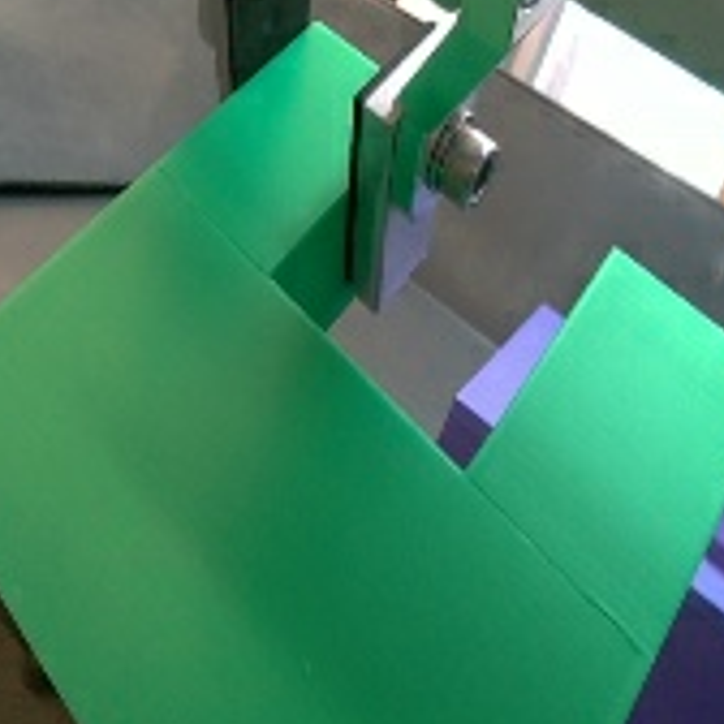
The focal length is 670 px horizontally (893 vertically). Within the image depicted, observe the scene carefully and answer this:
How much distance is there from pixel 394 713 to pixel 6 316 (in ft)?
0.249

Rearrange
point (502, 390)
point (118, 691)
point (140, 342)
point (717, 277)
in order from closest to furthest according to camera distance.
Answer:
point (118, 691) < point (140, 342) < point (502, 390) < point (717, 277)

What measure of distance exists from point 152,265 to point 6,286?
0.197 m

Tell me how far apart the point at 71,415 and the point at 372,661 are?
5.2 centimetres

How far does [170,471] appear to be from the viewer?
0.096m

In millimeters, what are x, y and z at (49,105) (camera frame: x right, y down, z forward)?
(-175, -108, 357)

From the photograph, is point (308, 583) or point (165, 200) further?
point (165, 200)

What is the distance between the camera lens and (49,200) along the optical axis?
0.349 meters

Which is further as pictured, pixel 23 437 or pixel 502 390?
pixel 502 390

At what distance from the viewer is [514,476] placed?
100mm

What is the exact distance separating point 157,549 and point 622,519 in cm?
6.5

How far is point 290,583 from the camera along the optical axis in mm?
94

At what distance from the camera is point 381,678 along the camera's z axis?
0.087 meters

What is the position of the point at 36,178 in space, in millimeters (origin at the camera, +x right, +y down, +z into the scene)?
(-173, -73, 340)

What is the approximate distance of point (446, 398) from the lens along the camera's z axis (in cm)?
42.4

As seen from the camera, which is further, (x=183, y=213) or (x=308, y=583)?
(x=183, y=213)

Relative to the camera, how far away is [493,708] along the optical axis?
0.286 ft

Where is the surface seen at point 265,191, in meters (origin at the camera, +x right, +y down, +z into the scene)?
(-0.018, -0.023, 0.121)

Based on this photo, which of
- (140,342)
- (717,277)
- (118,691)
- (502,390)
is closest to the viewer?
(118,691)

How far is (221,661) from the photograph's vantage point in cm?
8.6

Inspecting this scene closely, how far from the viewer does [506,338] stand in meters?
0.559

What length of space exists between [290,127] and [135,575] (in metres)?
0.070
